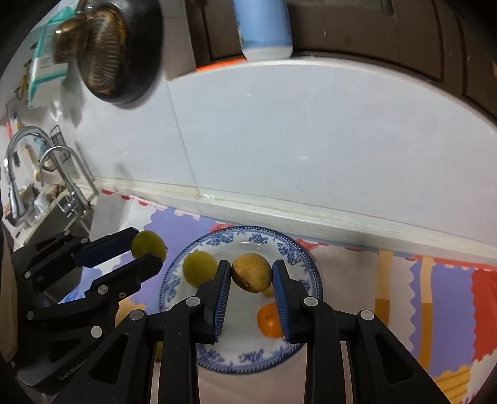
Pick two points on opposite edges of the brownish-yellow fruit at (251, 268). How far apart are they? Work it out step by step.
Real span ≈ 2.4 cm
Edge pixels: (251, 253), (251, 292)
Apparent span = 292 - 253 = 39 px
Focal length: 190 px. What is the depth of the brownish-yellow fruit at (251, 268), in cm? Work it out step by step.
Distance from the camera = focal length * real span / apparent span = 190 * 2.4 / 39 = 11.7 cm
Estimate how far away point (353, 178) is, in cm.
20.5
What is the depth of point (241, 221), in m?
0.316
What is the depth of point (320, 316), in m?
0.066
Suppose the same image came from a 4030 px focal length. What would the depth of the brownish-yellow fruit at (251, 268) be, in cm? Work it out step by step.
Distance from the camera = focal length * real span / apparent span = 4030 * 2.4 / 39 = 248.0 cm
